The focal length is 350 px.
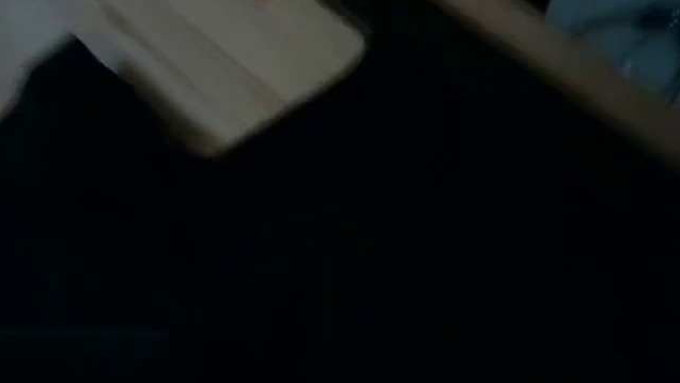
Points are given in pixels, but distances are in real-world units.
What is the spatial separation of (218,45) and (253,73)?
0.02 metres

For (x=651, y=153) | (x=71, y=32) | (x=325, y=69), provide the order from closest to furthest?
1. (x=651, y=153)
2. (x=325, y=69)
3. (x=71, y=32)

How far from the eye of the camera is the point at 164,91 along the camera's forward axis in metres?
0.17

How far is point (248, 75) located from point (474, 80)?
0.09 m

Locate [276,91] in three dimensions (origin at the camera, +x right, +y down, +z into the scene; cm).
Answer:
(-2.7, -4.3, 14.7)

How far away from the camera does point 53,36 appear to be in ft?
0.62

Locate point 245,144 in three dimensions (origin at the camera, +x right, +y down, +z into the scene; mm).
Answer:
(-42, -21, 152)

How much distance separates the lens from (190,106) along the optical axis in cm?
16.1

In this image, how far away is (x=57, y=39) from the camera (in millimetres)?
189

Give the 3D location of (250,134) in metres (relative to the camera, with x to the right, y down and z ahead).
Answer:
(-0.039, -0.025, 0.151)

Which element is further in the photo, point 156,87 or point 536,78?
point 156,87

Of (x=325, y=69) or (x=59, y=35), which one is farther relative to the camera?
(x=59, y=35)

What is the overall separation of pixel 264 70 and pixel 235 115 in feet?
0.08

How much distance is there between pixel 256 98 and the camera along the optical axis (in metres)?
0.15

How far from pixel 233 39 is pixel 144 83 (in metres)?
0.05

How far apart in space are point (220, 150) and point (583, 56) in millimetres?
143

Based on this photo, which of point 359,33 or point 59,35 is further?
point 59,35

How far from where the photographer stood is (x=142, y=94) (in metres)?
0.17

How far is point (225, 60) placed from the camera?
155mm

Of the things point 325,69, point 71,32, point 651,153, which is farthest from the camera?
point 71,32

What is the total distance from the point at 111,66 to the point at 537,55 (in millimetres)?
196

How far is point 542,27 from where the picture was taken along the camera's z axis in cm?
11.6

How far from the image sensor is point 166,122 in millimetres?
166
